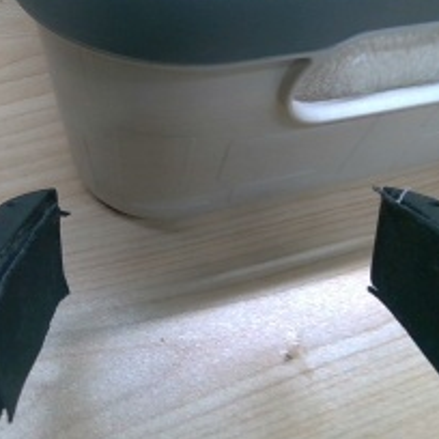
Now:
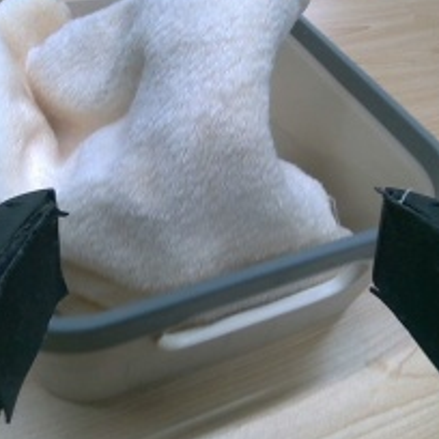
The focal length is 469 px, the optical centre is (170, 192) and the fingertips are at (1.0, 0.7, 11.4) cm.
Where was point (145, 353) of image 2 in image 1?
[258, 130]
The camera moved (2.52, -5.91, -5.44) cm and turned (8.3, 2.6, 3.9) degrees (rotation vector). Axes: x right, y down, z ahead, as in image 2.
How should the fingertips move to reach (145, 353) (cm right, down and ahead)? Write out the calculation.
Same point in image 1: (258, 130)
Lens distortion: small
Corrected for the turn = (258, 130) rotated by (-8.3, -2.6, -3.9) degrees = (233, 193)
Disparity in y = 193 - 353 = -160 px
Pixels from centre = 193 - 192 = 1 px
Depth = (focal length × move down - pixels from centre × move ahead) / disparity = (469 × (-5.91) - 1 × (-5.44)) / (-160) = (-2771.79 - (-5.44)) / (-160) = -2766.35 / (-160) = 17.3 cm
Right of the camera = (x - centre x) × depth / focal length = (145 - 170) × 17.3 / 469 = -0.9 cm
Down from the camera = (y - centre y) × depth / focal length = (353 - 192) × 17.3 / 469 = 5.9 cm
Offset = (right, down, depth) - fingertips = (-0.9, 5.9, 17.3) - (1.0, 0.7, 11.4) = (-1.9, 5.2, 5.9) cm
Between the fingers? no
